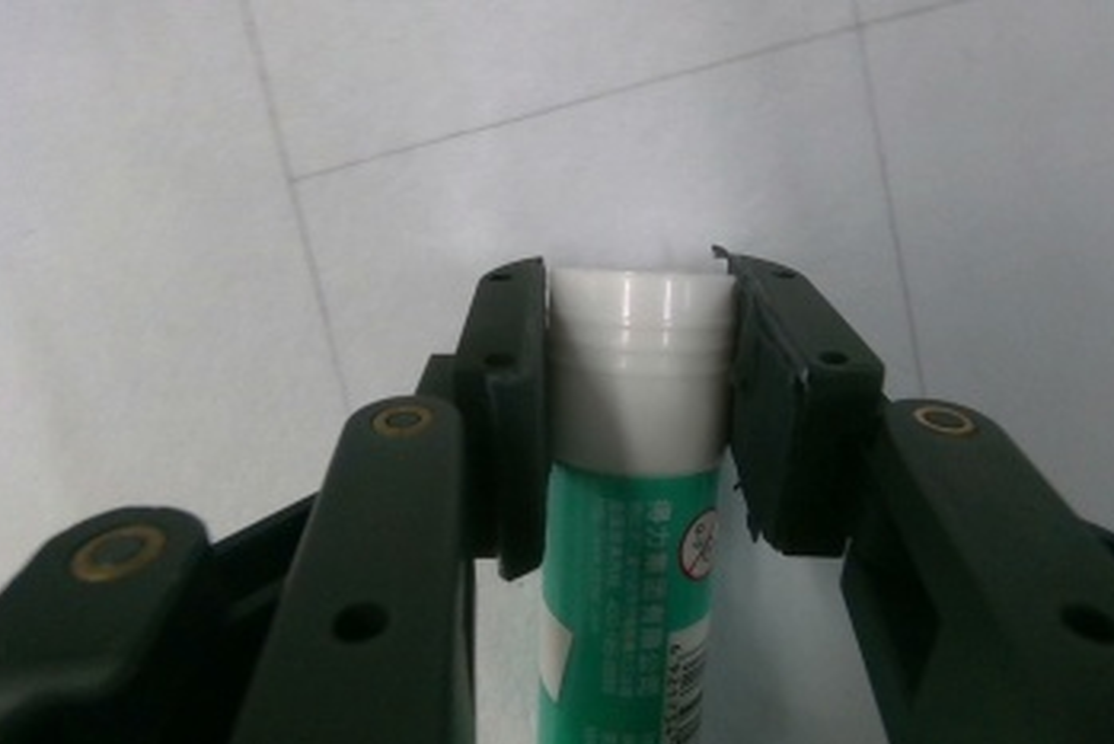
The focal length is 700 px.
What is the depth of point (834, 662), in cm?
11.5
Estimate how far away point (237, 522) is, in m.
0.128
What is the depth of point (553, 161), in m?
0.110
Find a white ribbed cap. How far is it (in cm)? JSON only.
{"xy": [639, 327], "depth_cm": 9.4}
